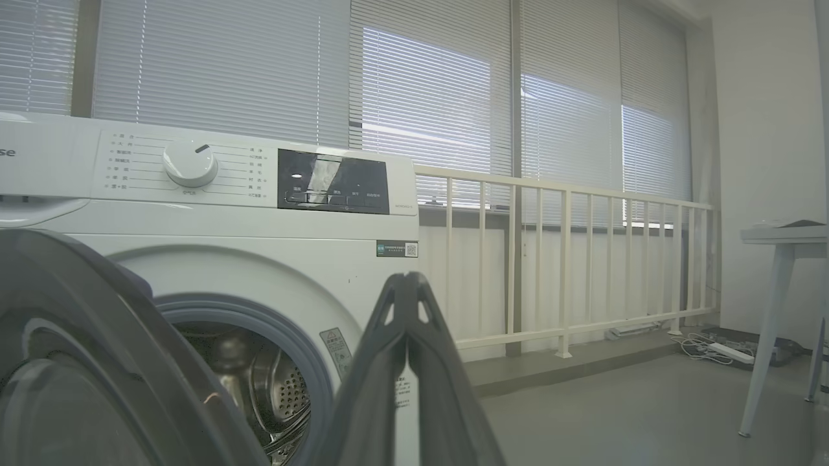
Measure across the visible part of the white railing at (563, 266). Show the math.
True size ≈ 86.2 cm
Edges: (557, 353), (570, 185)
Apparent size = √((570 - 557)² + (353 - 185)²) = 169 px
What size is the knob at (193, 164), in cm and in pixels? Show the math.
True size ≈ 5.8 cm
Edges: (163, 164), (217, 164)
Apparent size = 217 - 163 = 54 px
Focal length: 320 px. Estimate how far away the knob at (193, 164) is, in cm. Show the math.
Distance from the camera = focal length × true size / apparent size = 320 × 5.8 / 54 = 34.4 cm
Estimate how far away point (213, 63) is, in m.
1.15
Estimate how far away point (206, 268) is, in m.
0.36
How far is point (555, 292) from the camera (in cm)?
160.5
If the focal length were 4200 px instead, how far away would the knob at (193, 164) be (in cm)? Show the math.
Distance from the camera = focal length × true size / apparent size = 4200 × 5.8 / 54 = 451.1 cm
